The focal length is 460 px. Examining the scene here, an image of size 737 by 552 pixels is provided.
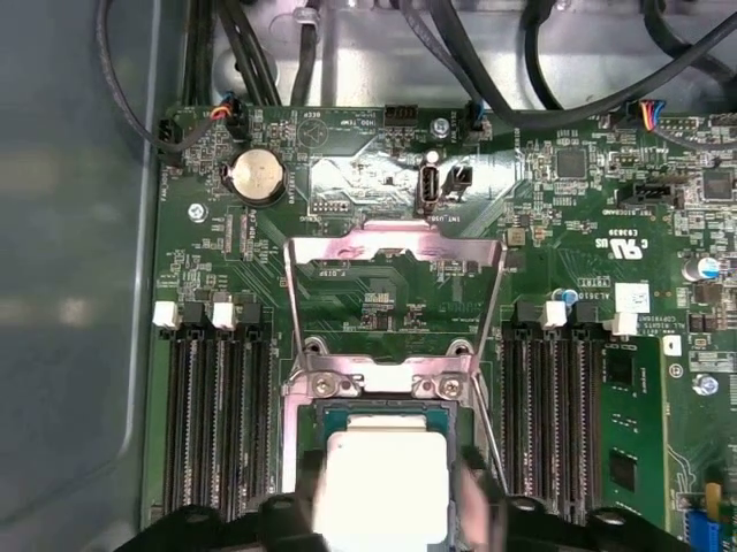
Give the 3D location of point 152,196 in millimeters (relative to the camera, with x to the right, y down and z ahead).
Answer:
(-83, -33, 176)

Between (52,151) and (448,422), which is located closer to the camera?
(52,151)

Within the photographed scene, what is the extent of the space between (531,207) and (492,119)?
3.9 cm

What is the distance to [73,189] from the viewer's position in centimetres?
13.2

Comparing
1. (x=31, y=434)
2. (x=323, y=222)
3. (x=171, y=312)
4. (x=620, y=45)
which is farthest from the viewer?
(x=620, y=45)

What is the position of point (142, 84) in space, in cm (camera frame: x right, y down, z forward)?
(-8.3, -7.3, 16.9)

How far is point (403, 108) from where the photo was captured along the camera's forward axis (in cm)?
17.9

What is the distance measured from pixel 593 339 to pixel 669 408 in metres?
0.041

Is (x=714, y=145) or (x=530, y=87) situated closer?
(x=714, y=145)

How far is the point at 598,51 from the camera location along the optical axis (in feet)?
0.649

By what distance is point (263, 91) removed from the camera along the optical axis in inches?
7.64

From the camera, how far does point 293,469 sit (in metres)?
0.166

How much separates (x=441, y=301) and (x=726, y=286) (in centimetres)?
11.0

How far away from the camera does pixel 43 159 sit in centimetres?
11.9

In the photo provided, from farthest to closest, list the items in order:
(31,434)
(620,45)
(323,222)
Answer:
1. (620,45)
2. (323,222)
3. (31,434)

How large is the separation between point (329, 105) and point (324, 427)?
13.3 centimetres

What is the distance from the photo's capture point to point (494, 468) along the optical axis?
0.165 m

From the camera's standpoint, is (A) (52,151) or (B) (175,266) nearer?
(A) (52,151)

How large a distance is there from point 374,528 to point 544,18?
21.2 cm

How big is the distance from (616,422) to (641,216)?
8.0 cm

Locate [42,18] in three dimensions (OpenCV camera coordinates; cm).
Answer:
(-8.4, -6.8, 11.8)

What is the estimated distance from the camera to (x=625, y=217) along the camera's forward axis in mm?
177

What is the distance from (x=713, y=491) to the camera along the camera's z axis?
0.159 metres
